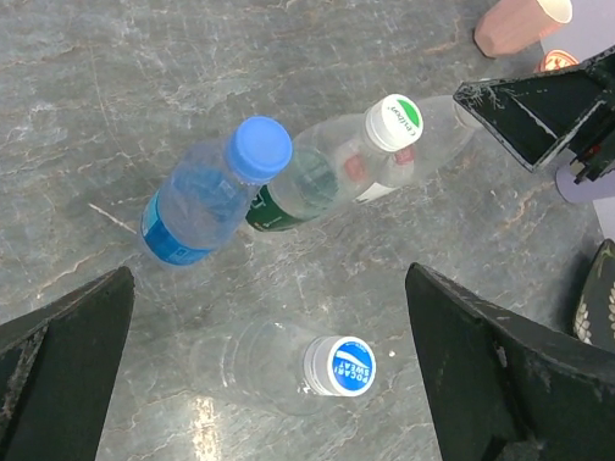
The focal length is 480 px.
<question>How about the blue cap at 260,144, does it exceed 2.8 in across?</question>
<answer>no</answer>
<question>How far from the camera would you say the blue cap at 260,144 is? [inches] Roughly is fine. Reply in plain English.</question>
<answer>The blue cap at 260,144 is at a depth of 10 in.</answer>
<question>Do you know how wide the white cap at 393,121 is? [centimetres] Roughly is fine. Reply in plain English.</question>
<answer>Measured across, the white cap at 393,121 comes to 4 cm.</answer>
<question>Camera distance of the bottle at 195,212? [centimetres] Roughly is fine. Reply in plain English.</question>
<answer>The bottle at 195,212 appears at a camera distance of 29 cm.</answer>
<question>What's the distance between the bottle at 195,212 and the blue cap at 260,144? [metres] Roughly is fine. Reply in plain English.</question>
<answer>The actual distance between the bottle at 195,212 and the blue cap at 260,144 is close to 0.07 m.</answer>
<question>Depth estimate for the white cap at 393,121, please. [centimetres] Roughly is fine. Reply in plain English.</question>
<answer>Along the camera's viewing axis, the white cap at 393,121 is 28 cm out.</answer>
